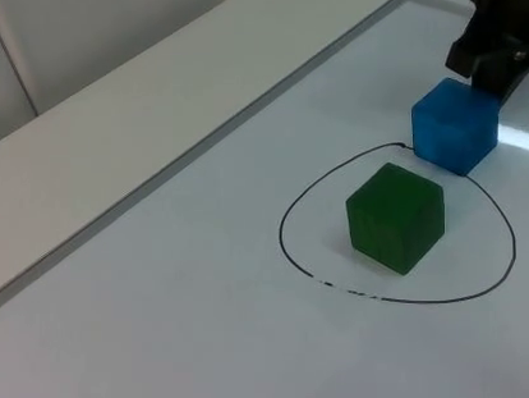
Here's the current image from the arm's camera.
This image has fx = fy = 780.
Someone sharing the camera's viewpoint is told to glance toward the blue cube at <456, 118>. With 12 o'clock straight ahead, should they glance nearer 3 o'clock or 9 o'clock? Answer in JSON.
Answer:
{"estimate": "3 o'clock"}
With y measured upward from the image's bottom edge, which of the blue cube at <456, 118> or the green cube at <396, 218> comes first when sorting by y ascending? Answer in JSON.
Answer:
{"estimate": "the green cube"}
